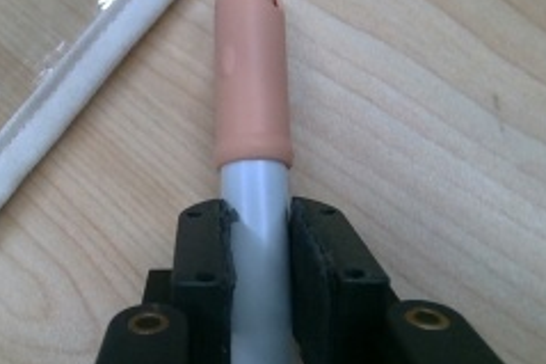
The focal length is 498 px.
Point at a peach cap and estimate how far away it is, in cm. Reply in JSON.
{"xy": [252, 58], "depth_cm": 9.2}
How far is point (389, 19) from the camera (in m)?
0.12
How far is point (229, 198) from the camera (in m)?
0.09
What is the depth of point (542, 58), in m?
0.12
